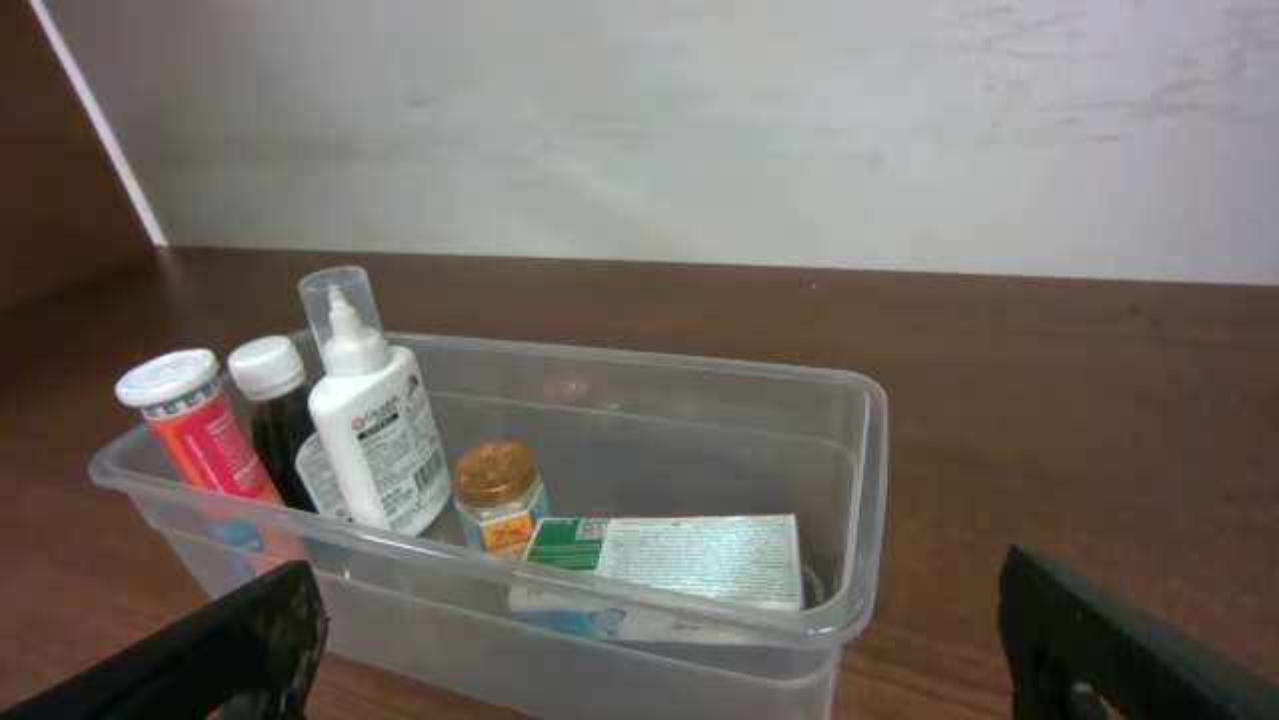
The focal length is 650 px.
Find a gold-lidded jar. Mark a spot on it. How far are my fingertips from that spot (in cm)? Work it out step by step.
Where the fingertips would meet: pixel (632, 596), depth ≈ 9.5 cm
Gold-lidded jar: pixel (500, 493), depth ≈ 30.4 cm
Ahead = object depth - fingertip depth = 30.4 - 9.5 = 20.9 cm
Right of the fingertips ≈ -6.2 cm
Down from the fingertips ≈ 2.9 cm
Distance = sqrt(ahead^2 + right^2 + down^2) = sqrt(20.9^2 + (-6.2)^2 + 2.9^2) = 22.0 cm
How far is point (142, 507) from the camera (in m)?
0.278
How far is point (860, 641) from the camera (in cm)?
27.4
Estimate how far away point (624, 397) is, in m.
0.316
